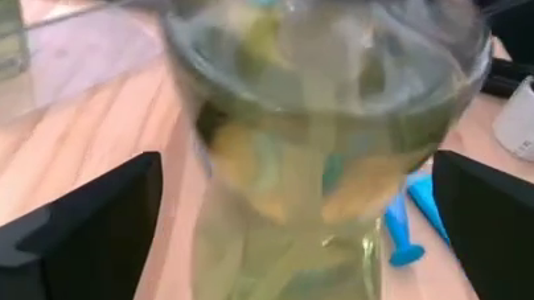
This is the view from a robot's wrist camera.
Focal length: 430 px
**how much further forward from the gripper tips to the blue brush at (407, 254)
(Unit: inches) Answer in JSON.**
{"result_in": 7.3}

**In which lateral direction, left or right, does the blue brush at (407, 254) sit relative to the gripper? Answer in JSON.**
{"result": "right"}

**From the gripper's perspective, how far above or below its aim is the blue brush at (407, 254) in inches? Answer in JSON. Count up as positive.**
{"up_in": -7.1}

